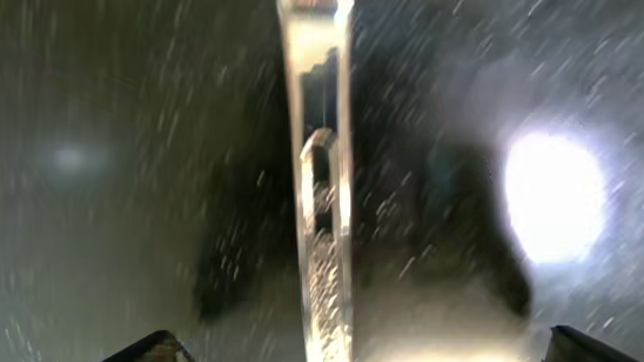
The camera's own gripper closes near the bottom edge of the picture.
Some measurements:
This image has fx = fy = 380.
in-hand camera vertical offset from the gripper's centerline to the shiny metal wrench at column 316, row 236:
up 2.7 cm
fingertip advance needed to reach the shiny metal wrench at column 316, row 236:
1.2 cm
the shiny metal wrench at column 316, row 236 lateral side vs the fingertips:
left
